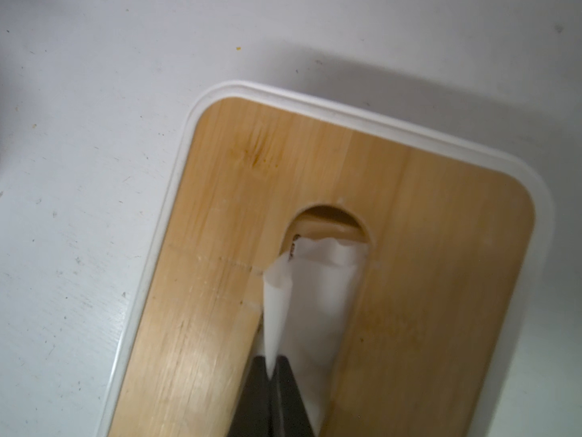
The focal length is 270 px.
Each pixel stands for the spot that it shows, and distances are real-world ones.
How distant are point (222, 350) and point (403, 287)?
64mm

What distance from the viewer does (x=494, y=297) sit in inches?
3.54

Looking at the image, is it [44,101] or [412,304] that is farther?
[44,101]

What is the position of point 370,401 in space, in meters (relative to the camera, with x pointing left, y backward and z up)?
(-0.025, -0.091, -0.055)

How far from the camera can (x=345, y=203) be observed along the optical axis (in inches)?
3.60

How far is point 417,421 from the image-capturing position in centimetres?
9.1

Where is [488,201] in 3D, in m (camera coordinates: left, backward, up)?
(-0.061, -0.090, 0.005)

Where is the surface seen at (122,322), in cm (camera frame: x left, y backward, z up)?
(10.2, -15.4, -5.9)

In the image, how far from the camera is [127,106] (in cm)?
15.4

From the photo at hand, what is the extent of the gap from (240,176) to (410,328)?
0.237 ft

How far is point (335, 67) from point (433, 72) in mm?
51

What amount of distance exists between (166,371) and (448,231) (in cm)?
10.5

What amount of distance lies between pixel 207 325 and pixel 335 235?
53 mm

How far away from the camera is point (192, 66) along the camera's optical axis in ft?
0.502

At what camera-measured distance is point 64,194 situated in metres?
0.155

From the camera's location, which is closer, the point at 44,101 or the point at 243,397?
the point at 243,397

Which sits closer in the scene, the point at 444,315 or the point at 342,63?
the point at 444,315

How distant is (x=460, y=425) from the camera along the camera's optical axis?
9.0cm

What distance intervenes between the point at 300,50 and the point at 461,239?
122mm

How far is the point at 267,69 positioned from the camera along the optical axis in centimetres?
15.2

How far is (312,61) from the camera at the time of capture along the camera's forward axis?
15.1 cm
